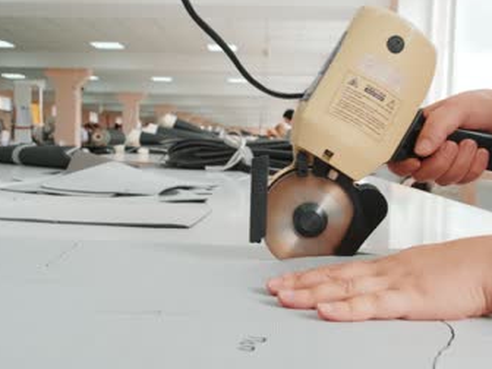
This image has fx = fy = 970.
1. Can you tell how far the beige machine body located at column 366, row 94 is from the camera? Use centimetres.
About 78.3 centimetres.
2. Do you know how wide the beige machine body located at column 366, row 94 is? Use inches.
About 3.3 inches.
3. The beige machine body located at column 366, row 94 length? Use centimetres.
About 16.3 centimetres.
